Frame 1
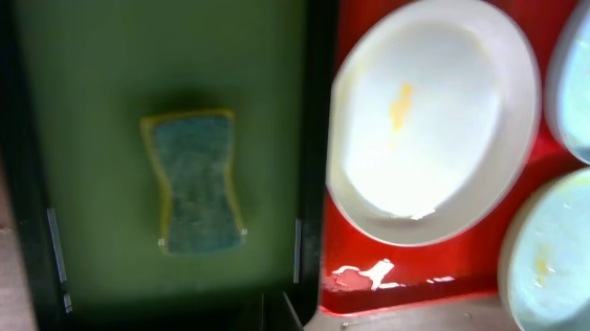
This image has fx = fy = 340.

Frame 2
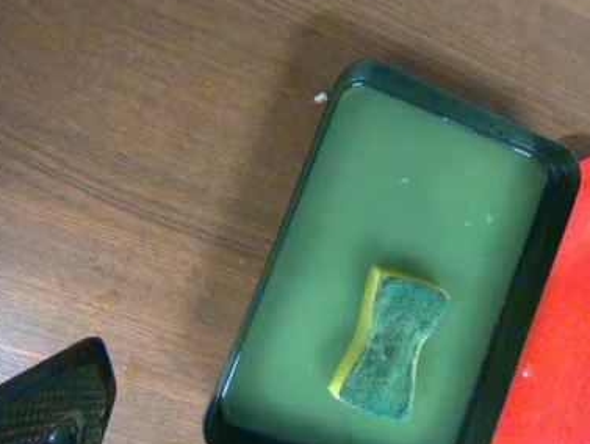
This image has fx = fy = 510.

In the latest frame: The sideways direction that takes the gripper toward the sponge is right.
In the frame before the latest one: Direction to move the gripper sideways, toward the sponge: left.
